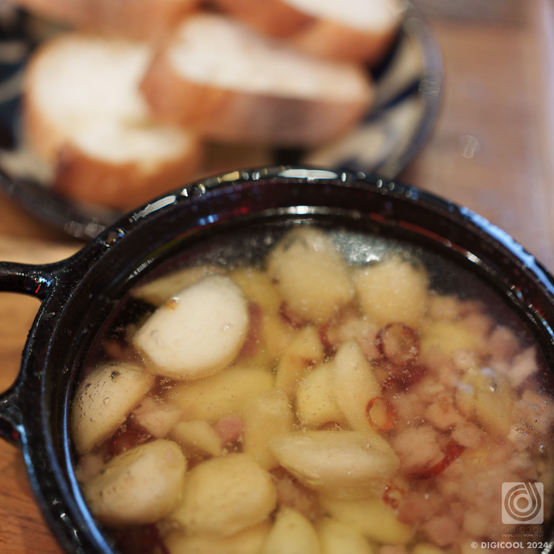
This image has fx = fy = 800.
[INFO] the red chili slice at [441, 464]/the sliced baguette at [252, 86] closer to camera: The red chili slice
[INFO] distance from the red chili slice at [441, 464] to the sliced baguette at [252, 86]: 17 centimetres
